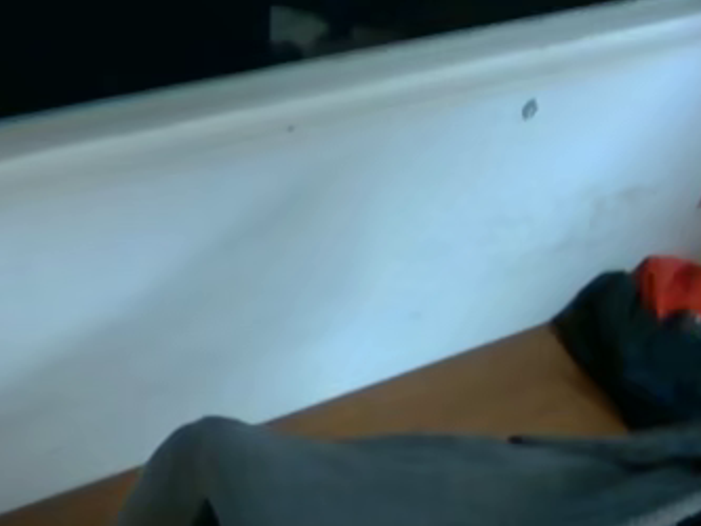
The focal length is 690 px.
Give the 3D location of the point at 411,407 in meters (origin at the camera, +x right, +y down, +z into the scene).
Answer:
(0.067, 0.166, 0.798)

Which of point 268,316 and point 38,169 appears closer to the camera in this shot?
point 38,169

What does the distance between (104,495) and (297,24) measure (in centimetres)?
48.9

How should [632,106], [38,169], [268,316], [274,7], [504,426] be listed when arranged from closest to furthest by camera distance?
[38,169] < [274,7] < [268,316] < [632,106] < [504,426]

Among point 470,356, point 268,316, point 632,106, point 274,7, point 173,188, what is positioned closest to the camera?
point 173,188

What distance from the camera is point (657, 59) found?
2.285 feet

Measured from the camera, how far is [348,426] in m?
0.77

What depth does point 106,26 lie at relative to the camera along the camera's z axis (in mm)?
499

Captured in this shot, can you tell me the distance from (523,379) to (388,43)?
44.6 cm

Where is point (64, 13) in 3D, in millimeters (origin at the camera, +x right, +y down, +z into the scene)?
(-210, -183, 481)

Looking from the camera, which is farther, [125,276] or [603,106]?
[603,106]

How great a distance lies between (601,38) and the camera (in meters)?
0.66

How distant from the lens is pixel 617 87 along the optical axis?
0.69 m

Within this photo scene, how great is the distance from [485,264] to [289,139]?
0.32 m

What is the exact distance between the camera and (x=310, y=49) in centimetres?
58.6

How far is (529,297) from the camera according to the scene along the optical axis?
86.1 cm

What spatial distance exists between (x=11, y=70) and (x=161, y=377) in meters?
0.30

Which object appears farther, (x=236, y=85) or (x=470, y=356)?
(x=470, y=356)

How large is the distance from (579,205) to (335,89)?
36.4 cm

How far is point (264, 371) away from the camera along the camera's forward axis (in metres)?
0.69

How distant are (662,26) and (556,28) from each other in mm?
108

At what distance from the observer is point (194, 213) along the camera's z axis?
524 millimetres

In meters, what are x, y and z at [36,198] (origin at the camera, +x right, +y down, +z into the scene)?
(-0.215, -0.044, 0.446)
